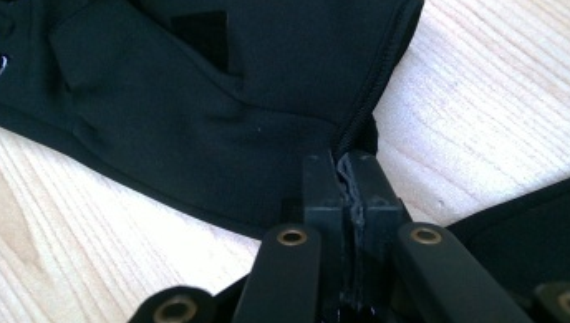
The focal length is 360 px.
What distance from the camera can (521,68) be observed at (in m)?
0.120

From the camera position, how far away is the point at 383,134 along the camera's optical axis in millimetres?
119

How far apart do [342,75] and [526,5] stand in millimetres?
78

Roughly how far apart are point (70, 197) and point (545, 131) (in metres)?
0.169

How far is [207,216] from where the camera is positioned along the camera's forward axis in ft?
0.384

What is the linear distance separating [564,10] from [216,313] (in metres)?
0.149

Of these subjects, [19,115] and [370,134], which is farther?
[19,115]

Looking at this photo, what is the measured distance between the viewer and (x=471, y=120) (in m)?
0.119

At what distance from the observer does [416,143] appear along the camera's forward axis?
0.396ft

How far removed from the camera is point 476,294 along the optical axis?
5.4 cm

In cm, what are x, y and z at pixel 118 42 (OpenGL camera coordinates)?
(-6.0, 4.3, -13.1)

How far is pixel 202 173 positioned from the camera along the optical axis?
11.2 cm

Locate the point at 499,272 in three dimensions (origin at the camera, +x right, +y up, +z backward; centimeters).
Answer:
(5.6, -2.9, -9.1)

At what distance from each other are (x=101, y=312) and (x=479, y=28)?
0.166m

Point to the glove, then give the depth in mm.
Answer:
(229, 78), 118 mm

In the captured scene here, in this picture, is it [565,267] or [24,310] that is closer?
[565,267]

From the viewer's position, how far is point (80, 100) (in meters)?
0.128

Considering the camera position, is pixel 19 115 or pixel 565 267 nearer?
pixel 565 267
